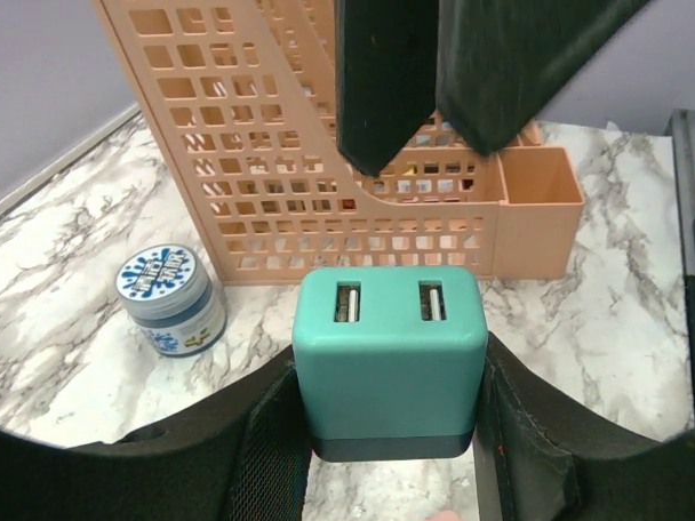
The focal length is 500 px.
Between the teal two-port USB plug cube near (390, 325) and the small blue-lidded jar, the bigger one in real life is the small blue-lidded jar.
In the photo, the small blue-lidded jar appears, relative to the teal two-port USB plug cube near (390, 325), more to the left.
toward the small blue-lidded jar, the camera-relative depth direction for the teal two-port USB plug cube near (390, 325): farther
